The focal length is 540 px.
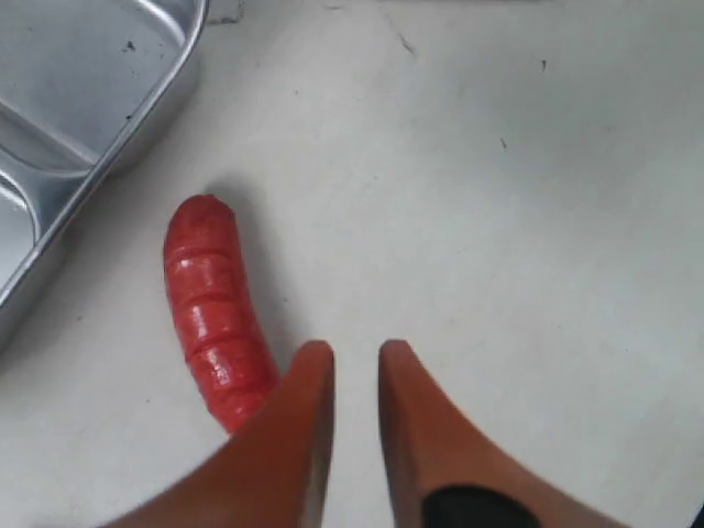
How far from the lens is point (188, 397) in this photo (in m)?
0.207

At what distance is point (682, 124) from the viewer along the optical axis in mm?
240

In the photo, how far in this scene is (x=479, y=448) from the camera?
0.076 m

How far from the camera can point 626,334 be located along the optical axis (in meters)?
0.232

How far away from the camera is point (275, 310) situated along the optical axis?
213mm

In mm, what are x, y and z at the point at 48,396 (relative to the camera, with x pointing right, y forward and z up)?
(-111, 201, -58)

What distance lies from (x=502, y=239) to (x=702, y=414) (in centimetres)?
11.6

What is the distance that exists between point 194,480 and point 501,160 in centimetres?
19.1

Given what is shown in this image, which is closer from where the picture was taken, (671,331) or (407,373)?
(407,373)

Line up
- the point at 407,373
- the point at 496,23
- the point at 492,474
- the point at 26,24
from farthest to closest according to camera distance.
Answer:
the point at 496,23
the point at 26,24
the point at 407,373
the point at 492,474

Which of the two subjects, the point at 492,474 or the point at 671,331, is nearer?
the point at 492,474

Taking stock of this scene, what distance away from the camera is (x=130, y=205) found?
0.679 ft

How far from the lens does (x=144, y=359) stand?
0.675ft

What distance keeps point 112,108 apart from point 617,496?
0.258 m

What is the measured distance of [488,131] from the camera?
22.8 cm

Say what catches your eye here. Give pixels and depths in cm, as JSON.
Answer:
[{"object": "red sausage", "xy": [209, 297], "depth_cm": 18.5}]

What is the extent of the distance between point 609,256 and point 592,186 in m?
0.031

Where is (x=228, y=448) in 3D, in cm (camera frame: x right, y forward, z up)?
(-1.7, 7.6, -2.9)
